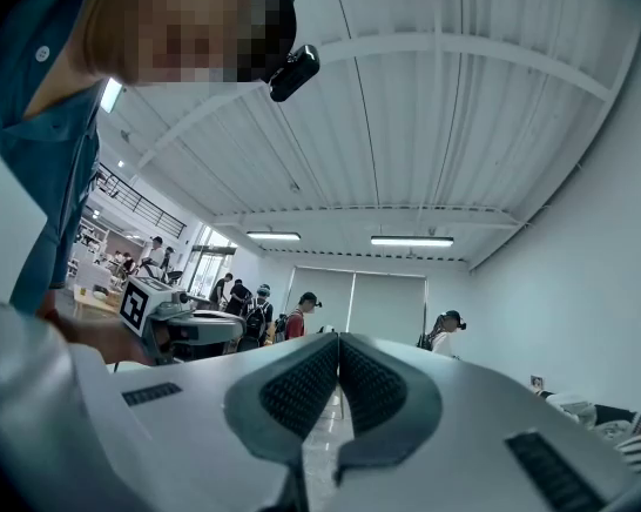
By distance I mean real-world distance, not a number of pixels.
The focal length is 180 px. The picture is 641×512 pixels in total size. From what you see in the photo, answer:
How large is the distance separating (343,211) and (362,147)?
1052 millimetres

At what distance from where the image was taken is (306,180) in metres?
2.032

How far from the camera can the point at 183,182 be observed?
2.502 meters

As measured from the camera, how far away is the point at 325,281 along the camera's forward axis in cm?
433.3

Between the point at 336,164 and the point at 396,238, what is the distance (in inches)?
48.02

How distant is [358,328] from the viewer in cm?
371.3

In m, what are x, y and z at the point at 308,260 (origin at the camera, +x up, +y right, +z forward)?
(-0.107, -0.319, 4.548)

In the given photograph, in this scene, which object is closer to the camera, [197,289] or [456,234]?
[456,234]

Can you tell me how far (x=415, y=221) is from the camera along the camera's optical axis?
200.4 cm

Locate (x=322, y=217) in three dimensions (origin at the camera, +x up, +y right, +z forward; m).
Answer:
(0.553, 0.020, 2.526)

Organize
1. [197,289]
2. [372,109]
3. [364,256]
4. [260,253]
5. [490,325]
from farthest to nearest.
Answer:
[197,289]
[260,253]
[364,256]
[490,325]
[372,109]

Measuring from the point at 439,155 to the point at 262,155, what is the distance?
1.822 m

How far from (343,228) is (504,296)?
288.3cm

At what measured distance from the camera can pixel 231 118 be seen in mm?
1354

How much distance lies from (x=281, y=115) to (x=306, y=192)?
3.408 feet

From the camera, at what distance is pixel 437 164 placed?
4.450 feet

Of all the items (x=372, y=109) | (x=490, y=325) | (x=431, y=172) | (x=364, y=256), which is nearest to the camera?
(x=372, y=109)

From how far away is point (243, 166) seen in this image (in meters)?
1.979

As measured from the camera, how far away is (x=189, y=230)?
6721 millimetres

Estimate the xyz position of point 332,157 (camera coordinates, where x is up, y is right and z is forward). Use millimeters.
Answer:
(993, 107, 1643)

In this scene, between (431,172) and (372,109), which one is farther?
(431,172)

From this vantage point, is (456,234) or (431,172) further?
(456,234)

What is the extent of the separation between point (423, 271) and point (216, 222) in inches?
176.25
